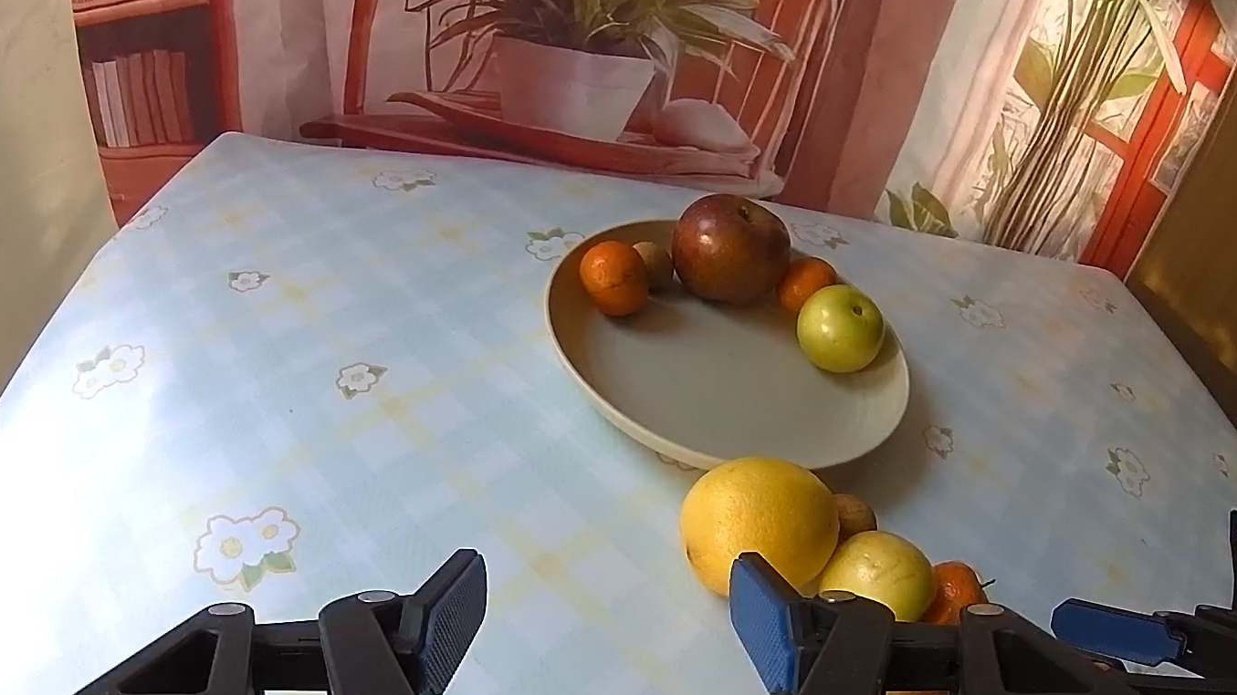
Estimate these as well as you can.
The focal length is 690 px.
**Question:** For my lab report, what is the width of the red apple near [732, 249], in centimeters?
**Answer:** Roughly 6.7 cm.

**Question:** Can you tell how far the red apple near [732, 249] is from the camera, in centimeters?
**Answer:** It's 35.4 cm away.

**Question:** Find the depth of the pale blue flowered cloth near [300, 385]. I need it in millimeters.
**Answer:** Somewhere near 310 mm.

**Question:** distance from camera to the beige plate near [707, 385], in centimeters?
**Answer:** Looks like 34.3 cm.

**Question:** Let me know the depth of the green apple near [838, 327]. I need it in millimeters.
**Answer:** Maybe 340 mm.

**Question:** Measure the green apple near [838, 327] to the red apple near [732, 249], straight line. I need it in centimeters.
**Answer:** Estimated: 7.0 cm.

